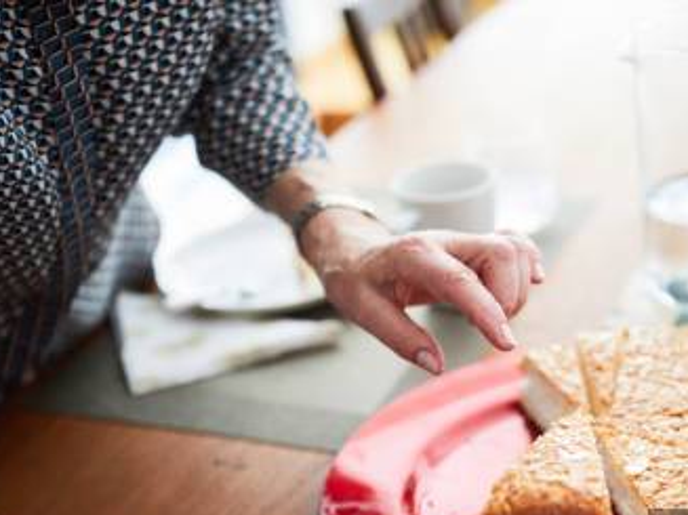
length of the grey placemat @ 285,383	0.4 meters
